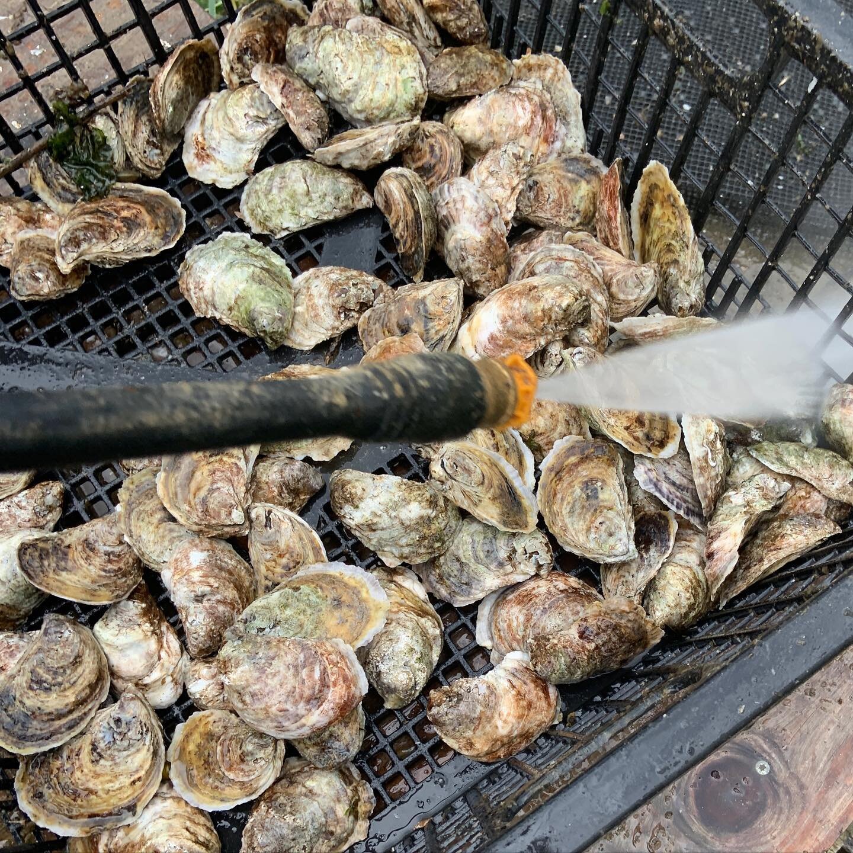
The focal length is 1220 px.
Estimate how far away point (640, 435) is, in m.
0.592
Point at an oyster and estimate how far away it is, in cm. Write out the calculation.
Position in the image: (667, 240)
Edges: (648, 166), (689, 316)
Size in pixels = √((689 − 648)² + (316 − 166)²) = 156 px
Physical size ≈ 8.0 cm
Distance = focal length × physical size / size in pixels = 1220 × 8.0 / 156 = 62.6 cm
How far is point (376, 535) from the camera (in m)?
0.586
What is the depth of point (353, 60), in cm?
65.1
